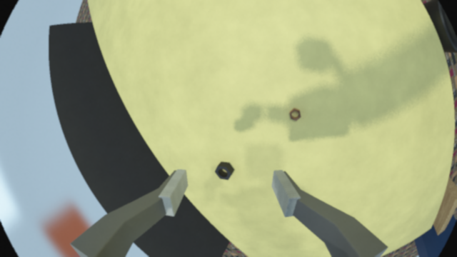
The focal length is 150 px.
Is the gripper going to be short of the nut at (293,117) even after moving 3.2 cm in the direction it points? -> yes
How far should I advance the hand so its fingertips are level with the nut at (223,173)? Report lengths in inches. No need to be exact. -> About 5 in, forward only.
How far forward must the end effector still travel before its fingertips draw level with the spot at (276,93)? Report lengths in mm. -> 72 mm along the approach axis.
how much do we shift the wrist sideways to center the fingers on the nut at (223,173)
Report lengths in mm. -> Close to 10 mm left.
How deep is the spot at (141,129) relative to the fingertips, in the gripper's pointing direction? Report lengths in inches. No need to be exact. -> Still 7 in.
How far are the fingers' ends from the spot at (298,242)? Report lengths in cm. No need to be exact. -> That's about 29 cm.
